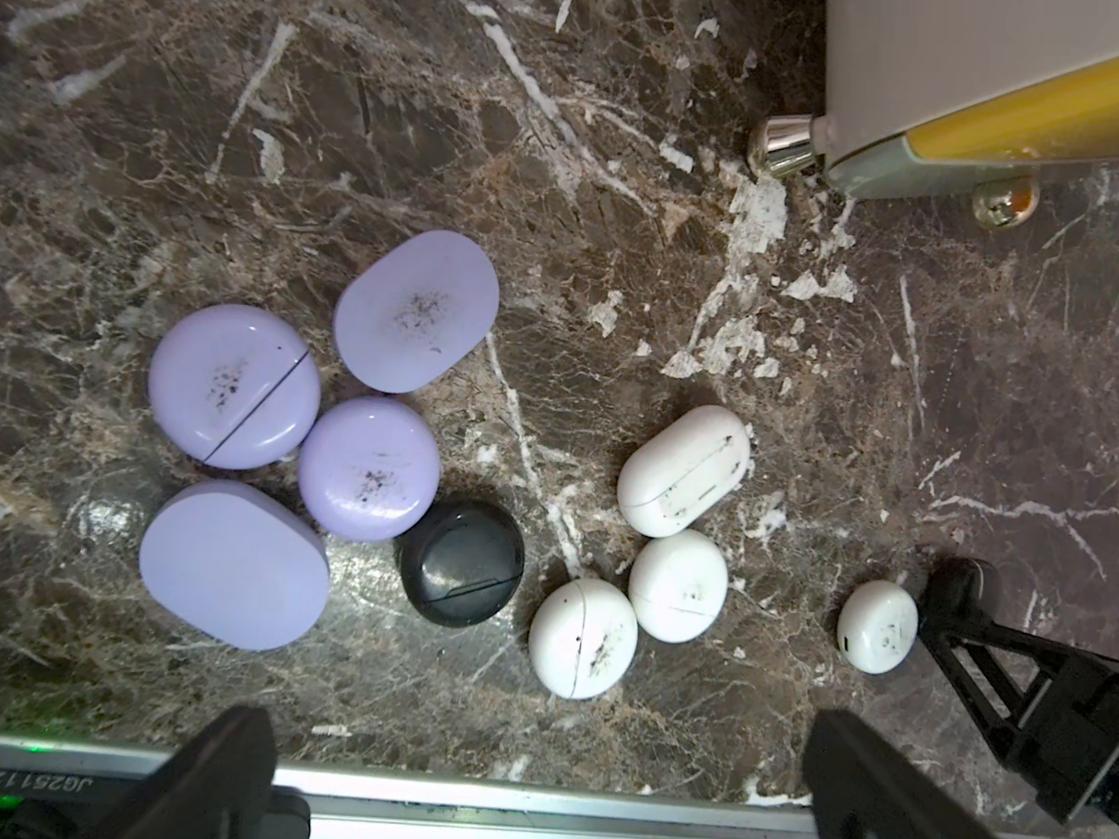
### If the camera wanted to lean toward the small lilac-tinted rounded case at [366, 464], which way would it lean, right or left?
left

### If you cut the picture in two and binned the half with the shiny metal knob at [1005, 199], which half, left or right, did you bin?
right

